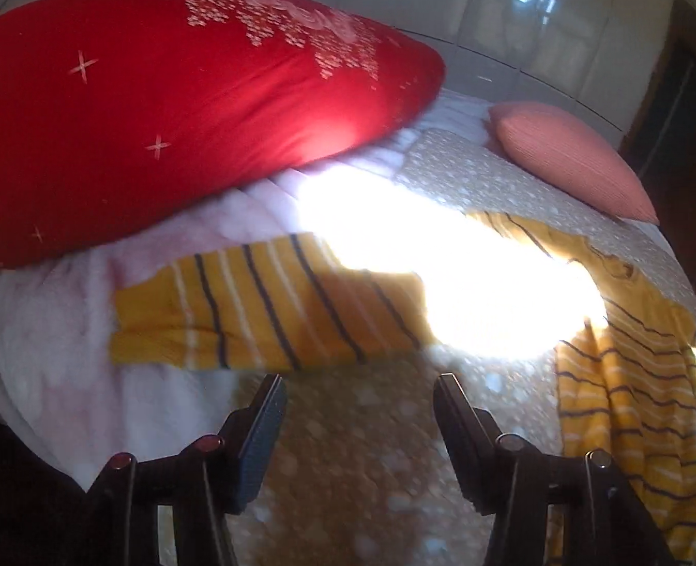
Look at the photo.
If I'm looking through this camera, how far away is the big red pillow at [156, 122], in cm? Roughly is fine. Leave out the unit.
19
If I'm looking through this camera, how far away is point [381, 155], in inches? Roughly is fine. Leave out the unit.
18
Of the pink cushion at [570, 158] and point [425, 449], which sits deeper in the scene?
pink cushion at [570, 158]
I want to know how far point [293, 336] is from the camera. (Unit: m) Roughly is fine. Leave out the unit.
0.21
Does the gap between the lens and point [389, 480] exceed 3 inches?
yes
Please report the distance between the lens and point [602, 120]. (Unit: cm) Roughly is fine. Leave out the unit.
142
